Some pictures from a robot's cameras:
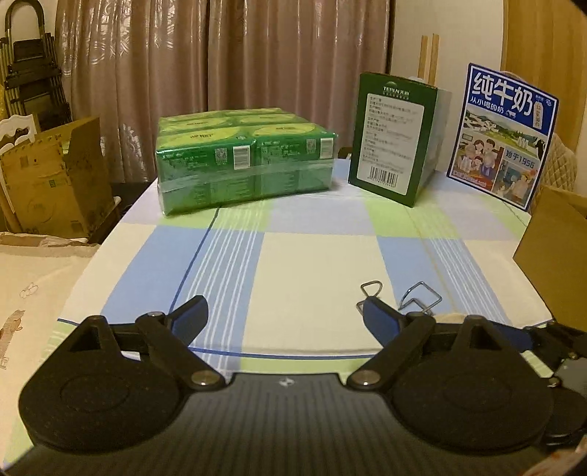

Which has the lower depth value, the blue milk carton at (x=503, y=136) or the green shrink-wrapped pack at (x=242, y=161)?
The green shrink-wrapped pack
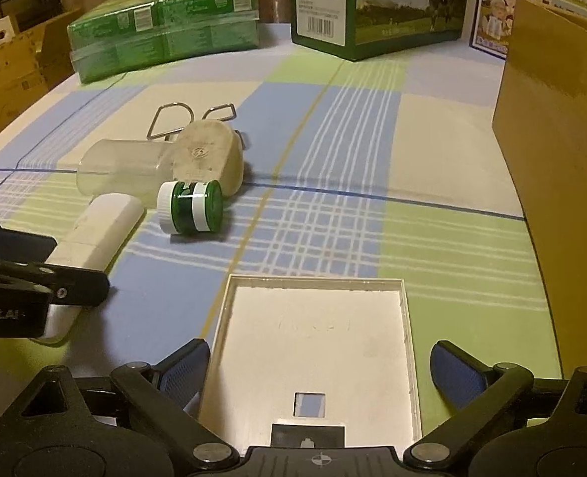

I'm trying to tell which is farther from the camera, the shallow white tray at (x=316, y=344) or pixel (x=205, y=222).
Pixel (x=205, y=222)
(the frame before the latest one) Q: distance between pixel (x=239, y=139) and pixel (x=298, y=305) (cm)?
23.0 cm
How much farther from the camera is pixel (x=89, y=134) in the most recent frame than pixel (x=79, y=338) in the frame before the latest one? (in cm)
26.7 cm
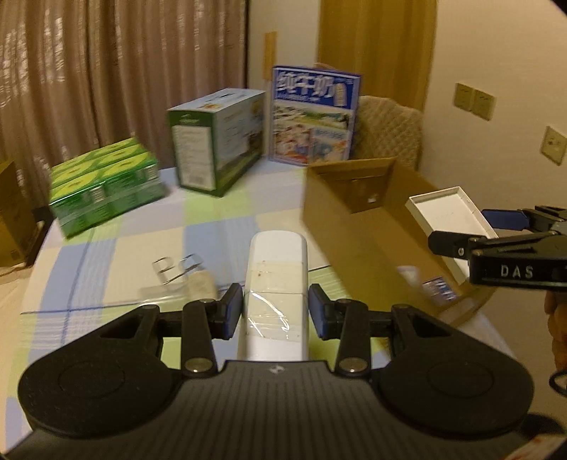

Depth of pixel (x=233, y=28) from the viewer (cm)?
115.4 cm
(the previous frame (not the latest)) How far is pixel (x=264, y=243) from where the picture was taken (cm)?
21.0 cm
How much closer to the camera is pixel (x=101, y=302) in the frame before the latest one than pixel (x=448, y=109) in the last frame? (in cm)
58.7 cm
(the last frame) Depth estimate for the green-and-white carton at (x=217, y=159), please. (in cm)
54.8 cm
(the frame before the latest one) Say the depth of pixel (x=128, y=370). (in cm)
8.8 cm
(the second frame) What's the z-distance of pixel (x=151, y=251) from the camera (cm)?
21.1 cm
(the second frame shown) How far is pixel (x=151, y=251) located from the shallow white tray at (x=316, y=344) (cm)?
12.0 cm
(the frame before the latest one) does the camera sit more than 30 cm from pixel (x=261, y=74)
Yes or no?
Yes
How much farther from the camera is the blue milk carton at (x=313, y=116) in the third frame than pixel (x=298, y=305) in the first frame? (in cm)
39.6 cm
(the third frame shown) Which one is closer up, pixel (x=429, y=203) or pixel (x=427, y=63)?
Pixel (x=429, y=203)
